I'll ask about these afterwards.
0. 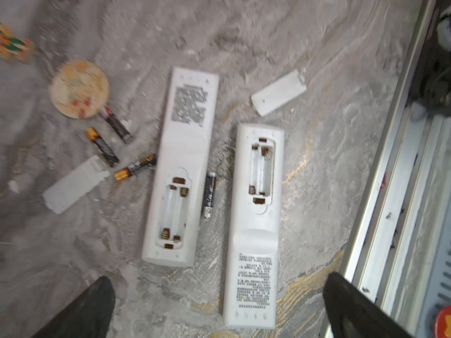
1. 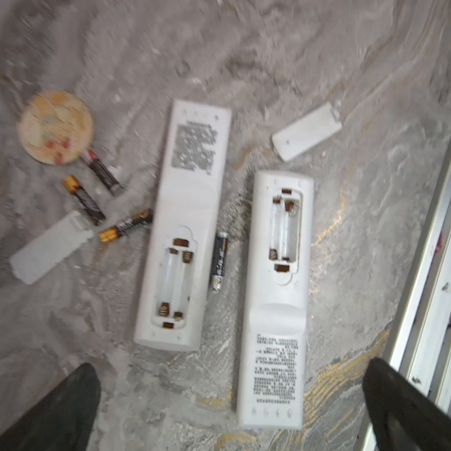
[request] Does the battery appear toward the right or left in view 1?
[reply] left
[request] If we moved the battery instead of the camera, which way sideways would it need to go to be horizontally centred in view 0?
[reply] right
